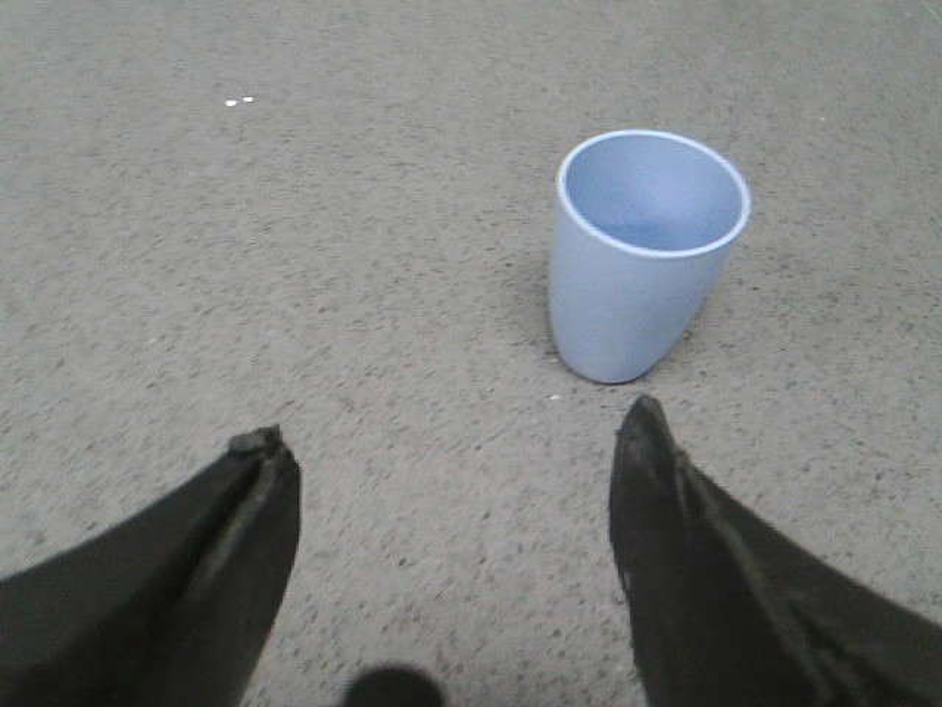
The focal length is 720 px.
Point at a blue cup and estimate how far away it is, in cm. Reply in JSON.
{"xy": [652, 206], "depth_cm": 34.7}
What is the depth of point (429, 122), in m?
0.50
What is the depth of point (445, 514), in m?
0.32
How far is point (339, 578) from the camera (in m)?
0.30
